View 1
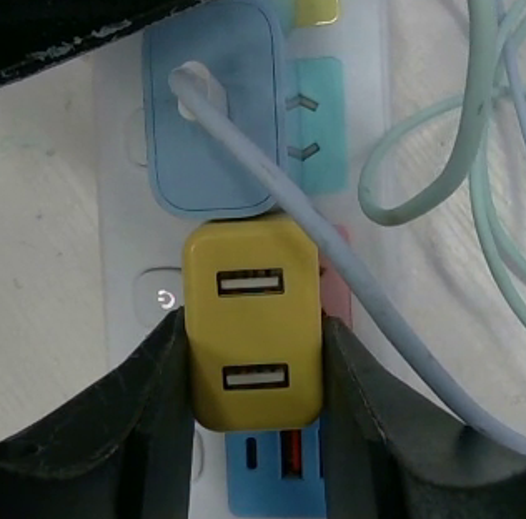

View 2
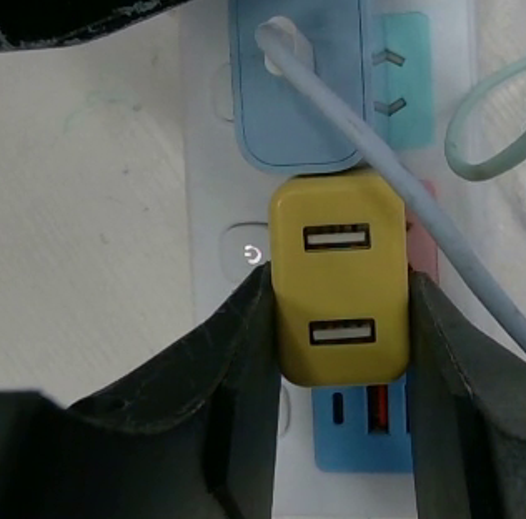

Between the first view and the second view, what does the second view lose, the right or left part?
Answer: right
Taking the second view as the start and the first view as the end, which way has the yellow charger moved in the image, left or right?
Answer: left
